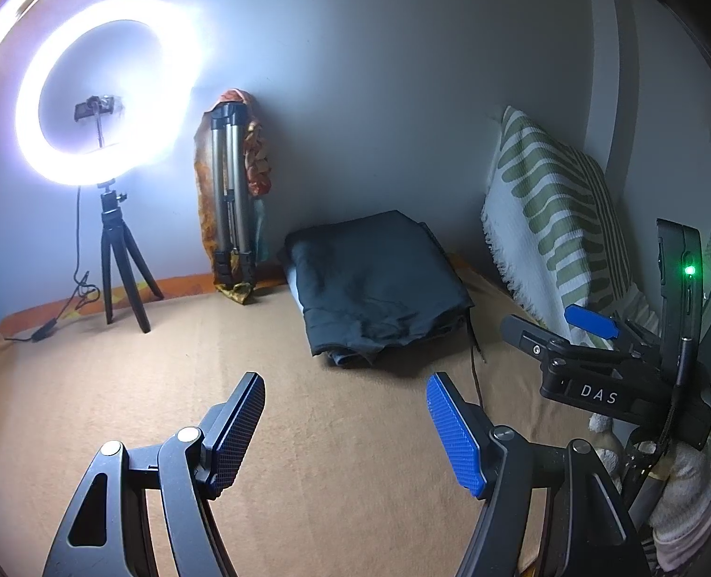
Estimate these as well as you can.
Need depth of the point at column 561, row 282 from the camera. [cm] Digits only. 46.4
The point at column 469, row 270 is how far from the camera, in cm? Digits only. 62.1
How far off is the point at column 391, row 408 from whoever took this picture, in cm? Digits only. 29.6
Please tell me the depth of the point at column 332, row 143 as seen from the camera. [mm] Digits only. 445
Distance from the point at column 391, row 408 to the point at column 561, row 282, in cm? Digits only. 42.8
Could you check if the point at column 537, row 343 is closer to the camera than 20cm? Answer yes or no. Yes
